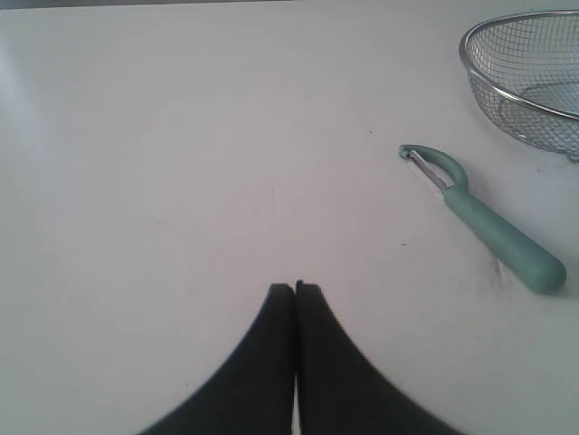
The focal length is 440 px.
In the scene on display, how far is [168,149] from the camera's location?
37.7 centimetres

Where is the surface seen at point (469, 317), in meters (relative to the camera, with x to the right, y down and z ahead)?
(0.104, 0.069, 0.257)

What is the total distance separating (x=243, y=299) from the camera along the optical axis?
265 mm

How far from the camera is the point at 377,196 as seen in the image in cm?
33.6

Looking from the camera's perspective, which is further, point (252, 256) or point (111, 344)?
point (252, 256)

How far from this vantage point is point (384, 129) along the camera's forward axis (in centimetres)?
40.5

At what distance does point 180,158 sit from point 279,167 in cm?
8.3

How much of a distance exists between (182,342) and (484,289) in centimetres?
18.1

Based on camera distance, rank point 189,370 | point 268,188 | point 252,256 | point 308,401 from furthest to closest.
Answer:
point 268,188
point 252,256
point 189,370
point 308,401

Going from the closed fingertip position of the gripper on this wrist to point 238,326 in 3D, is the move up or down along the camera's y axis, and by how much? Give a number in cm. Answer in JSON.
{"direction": "down", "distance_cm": 4.1}

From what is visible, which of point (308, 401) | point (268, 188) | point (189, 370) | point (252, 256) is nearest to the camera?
point (308, 401)

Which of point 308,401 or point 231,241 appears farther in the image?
point 231,241

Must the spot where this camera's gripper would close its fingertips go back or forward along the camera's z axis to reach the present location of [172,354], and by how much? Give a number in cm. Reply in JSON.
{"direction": "forward", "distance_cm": 12.0}

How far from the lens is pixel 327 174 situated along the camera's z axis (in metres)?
0.355

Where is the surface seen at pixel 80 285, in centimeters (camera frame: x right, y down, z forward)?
(-12.6, 5.3, 27.2)

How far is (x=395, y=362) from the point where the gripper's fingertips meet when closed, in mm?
140

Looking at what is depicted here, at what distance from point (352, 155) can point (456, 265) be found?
12.9 centimetres

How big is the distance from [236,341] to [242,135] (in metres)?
0.202

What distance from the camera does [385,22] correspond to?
0.588 meters

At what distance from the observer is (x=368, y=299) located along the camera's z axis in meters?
0.265

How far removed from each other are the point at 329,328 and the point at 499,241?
227 mm

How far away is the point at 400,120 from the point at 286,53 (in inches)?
7.14

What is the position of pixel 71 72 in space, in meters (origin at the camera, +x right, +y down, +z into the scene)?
(-0.232, -0.134, 0.483)

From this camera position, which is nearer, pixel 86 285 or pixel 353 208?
pixel 86 285

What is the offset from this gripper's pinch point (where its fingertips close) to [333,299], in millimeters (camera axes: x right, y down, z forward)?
(25, 29, 145)

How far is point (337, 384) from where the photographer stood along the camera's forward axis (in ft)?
0.238

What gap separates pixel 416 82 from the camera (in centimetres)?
46.9
